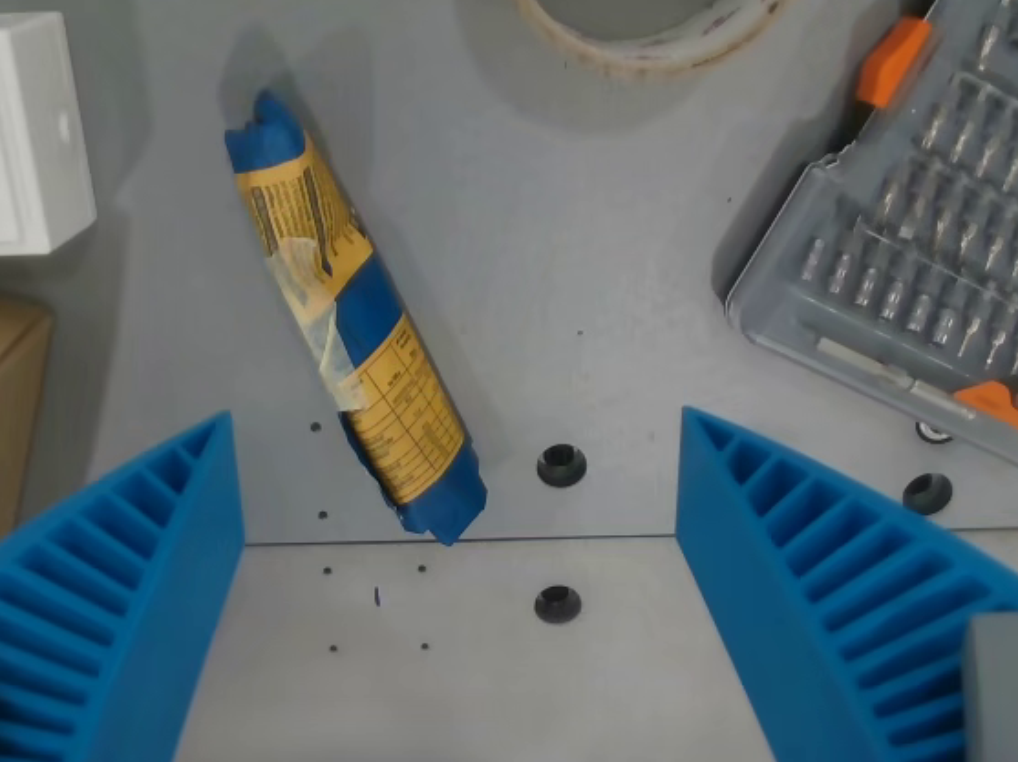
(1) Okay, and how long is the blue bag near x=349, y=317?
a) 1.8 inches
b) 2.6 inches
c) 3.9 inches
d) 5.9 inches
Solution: d)
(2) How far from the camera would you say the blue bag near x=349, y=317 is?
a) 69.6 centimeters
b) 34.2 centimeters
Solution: b)
